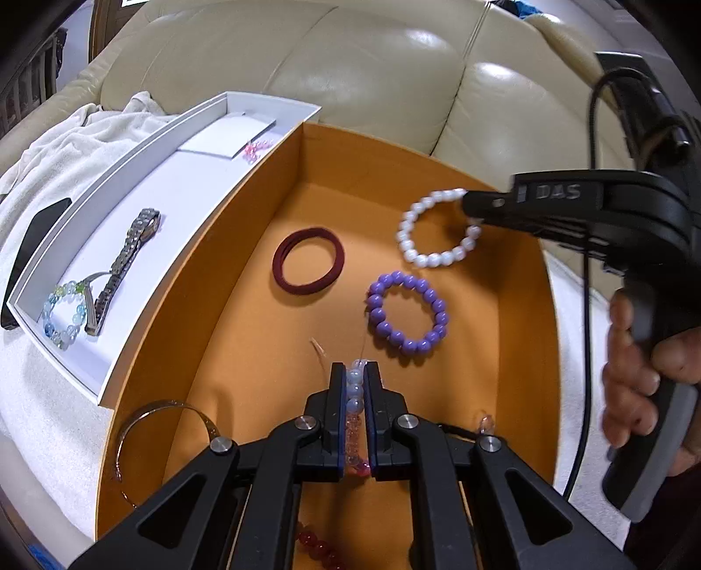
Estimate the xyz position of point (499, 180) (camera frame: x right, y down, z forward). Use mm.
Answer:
(198, -159, 292)

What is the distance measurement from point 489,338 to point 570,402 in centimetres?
12.2

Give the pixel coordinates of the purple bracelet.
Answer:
[408,312]

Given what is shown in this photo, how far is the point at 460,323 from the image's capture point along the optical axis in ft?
0.590

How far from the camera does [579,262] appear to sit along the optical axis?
0.984 feet

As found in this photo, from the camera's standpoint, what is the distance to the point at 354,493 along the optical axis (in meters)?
0.115

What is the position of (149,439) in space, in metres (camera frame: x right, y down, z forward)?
(-0.091, 0.063, 0.084)

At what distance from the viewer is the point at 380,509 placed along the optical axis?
4.45 inches

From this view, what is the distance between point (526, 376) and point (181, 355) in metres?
0.196

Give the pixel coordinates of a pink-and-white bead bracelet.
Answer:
(355,395)

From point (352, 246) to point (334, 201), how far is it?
0.050 metres

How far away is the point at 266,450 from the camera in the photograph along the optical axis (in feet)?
0.199

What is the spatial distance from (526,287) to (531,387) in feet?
0.241

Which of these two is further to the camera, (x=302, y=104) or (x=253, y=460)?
(x=302, y=104)

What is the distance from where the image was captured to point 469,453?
0.208 ft

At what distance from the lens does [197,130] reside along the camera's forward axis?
229 millimetres

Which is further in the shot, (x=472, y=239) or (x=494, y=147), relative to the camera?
(x=494, y=147)

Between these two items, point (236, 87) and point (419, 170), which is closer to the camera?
point (419, 170)

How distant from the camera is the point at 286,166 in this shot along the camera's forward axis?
174 mm
